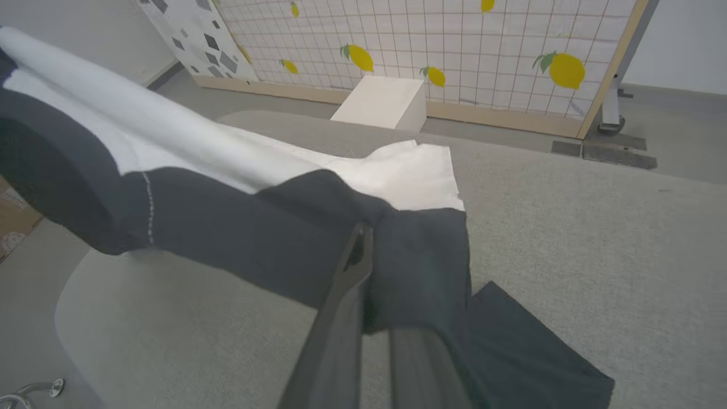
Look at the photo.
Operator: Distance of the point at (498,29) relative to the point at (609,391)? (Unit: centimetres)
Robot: The segment joining the point at (609,391) and the point at (498,29) has a length of 74.9 centimetres.
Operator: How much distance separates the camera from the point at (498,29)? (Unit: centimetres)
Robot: The point at (498,29) appears at a camera distance of 67.1 centimetres.
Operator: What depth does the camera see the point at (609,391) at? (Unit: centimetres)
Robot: Looking through the camera, the point at (609,391) is about 20.2 centimetres away.
